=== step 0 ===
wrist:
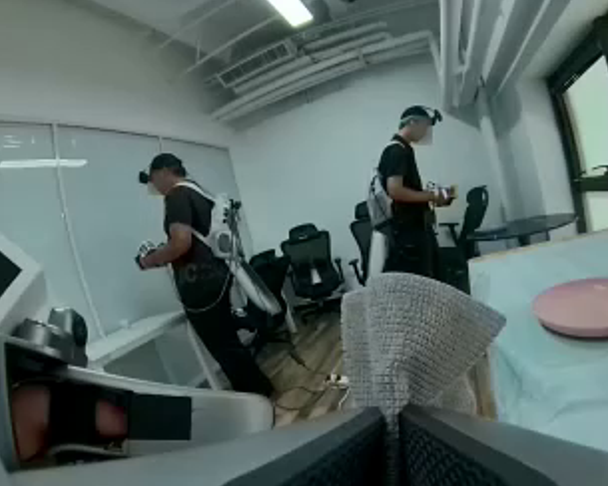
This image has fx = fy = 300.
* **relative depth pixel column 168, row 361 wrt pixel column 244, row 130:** -1.55 m
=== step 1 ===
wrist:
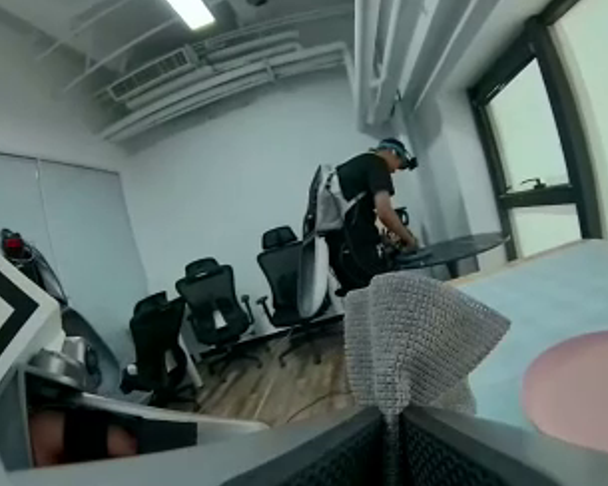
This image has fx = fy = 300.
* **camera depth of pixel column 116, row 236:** 3.18 m
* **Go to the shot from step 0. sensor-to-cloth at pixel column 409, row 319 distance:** 0.11 m
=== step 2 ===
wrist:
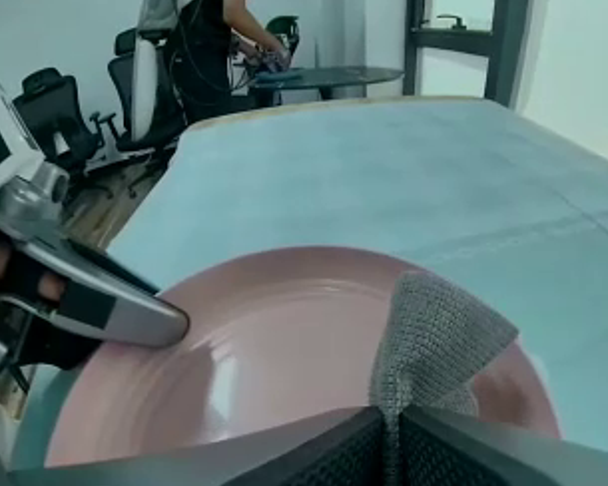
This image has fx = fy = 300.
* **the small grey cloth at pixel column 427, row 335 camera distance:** 0.11 m
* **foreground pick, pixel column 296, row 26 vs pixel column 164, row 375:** pixel column 164, row 375
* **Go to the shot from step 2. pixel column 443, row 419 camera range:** 0.08 m
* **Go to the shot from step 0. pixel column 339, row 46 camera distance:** 3.00 m
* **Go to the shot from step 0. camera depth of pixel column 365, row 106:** 3.36 m
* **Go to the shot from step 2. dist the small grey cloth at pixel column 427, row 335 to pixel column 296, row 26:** 2.42 m
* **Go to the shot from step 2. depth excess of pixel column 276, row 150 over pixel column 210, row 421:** 0.32 m
